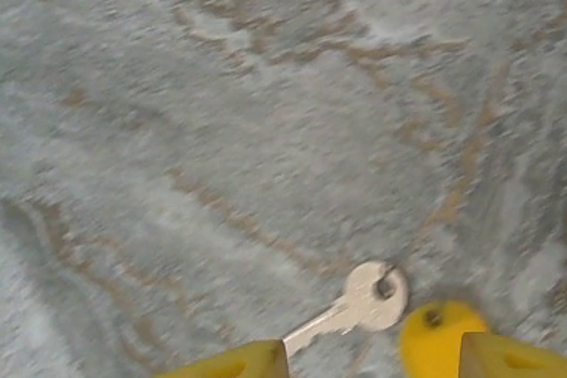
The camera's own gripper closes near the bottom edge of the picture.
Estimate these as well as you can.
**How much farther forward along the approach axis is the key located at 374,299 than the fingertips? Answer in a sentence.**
For the fingertips to be even with the key located at 374,299, the arm must advance 4cm.

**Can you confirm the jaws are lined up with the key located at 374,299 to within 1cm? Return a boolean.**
false

